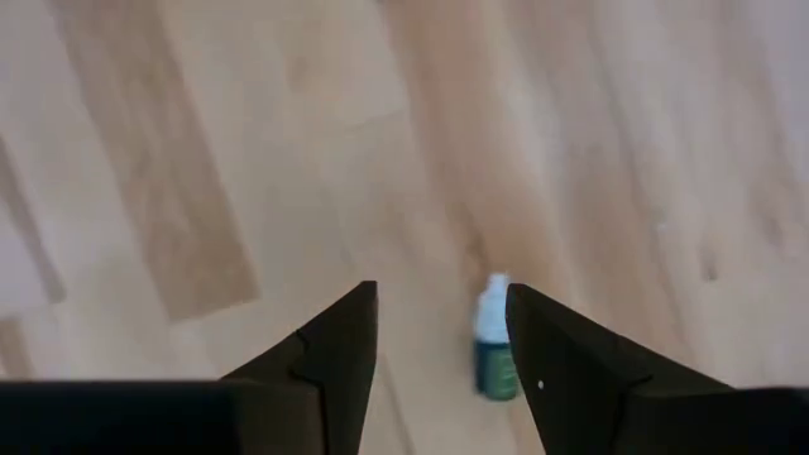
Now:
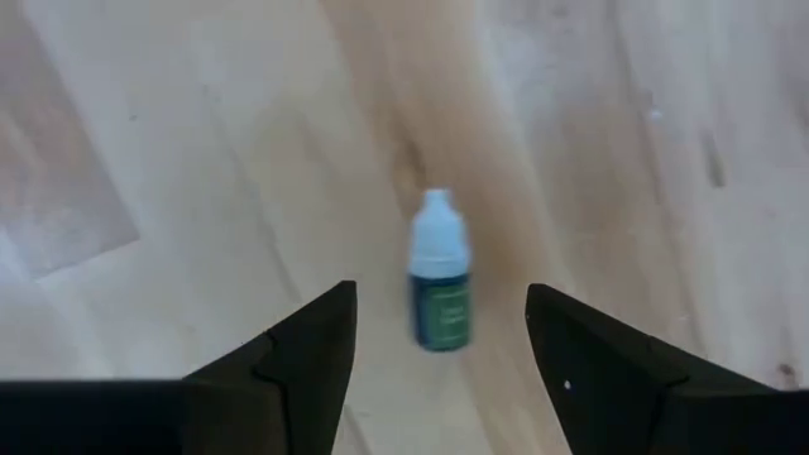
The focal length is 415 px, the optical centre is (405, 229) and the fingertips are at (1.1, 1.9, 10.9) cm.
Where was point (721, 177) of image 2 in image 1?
[714, 275]
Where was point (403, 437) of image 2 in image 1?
out of view
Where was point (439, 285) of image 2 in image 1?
[497, 348]
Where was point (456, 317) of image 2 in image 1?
[511, 374]
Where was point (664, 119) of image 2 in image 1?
[669, 227]
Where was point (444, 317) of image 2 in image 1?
[503, 373]
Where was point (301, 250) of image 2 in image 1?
[391, 318]
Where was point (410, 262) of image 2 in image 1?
[475, 329]
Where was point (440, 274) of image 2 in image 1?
[499, 340]
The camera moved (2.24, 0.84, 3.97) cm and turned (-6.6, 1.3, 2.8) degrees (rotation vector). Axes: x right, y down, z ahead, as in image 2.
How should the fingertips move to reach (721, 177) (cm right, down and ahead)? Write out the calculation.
Same point in image 1: (714, 275)
Lens distortion: small
Without the rotation = (714, 275) rotated by (6.6, -1.3, -2.8) degrees = (699, 212)
Shift in y = 212 - 177 = 35 px
Pixels from centre = 212 - 229 = -17 px
Depth = (focal length * move down - pixels from centre * move ahead) / shift = (415 * 0.84 - (-17) * 3.97) / 35 = (348.6 - (-67.49)) / 35 = 416.09 / 35 = 11.9 cm
Right of the camera = (x - centre x) * depth / focal length = (721 - 405) * 11.9 / 415 = 9.1 cm
Down from the camera = (y - centre y) * depth / focal length = (177 - 229) * 11.9 / 415 = -1.5 cm
From the fingertips = (right, down, depth) - fingertips = (9.1, -1.5, 11.9) - (1.1, 1.9, 10.9) = (8.0, -3.4, 1.0) cm
Would the fingertips close on that exact spot? no
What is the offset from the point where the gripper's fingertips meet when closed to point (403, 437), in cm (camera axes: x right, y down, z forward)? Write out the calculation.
Same point in image 1: out of view, so can't triangulate
Estimated depth ~ 13.9 cm
Right of the camera = (x - centre x) * depth / focal length = (403 - 405) * 13.9 / 415 = -0.1 cm
Down from the camera = (y - centre y) * depth / focal length = (437 - 229) * 13.9 / 415 = 7.0 cm
From the fingertips = (right, down, depth) - fingertips = (-0.1, 7.0, 13.9) - (1.1, 1.9, 10.9) = (-1.2, 5.1, 3.0) cm
Would the fingertips close on that exact spot? no
